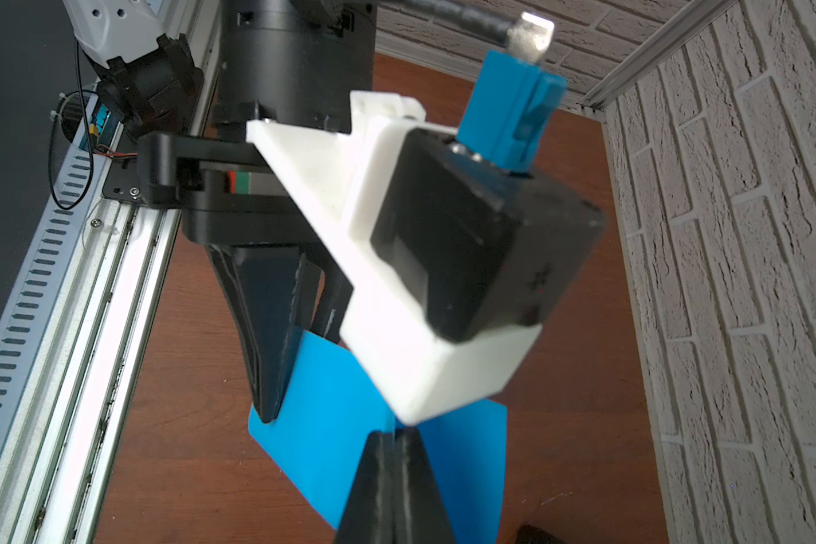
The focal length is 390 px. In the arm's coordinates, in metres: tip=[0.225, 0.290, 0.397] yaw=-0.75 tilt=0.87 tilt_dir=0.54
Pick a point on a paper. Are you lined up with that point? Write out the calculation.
Paper: at (302, 433)
Spot straight below the gripper: (358, 435)
Gap right in the image ≈ -0.016 m
Gap up in the image ≈ -0.002 m
Image right, in the arm's axes = (cos(yaw), sin(yaw)) = (cos(-0.75), sin(-0.75)) = (0.732, -0.682)
Image up, in the arm's axes = (-sin(yaw), cos(yaw)) = (0.682, 0.732)
Move = gap right × image right + gap up × image up = -0.016 × (0.732, -0.682) + (-0.002) × (0.682, 0.732) = (-0.013, 0.009) m
Goal = tip + move = (0.225, 0.290) + (-0.013, 0.009) = (0.212, 0.299) m
Distance to move = √((-0.013)² + 0.009²) = 0.016 m
Lined up (within 0.02 m)? 0.016 < 0.02, so yes
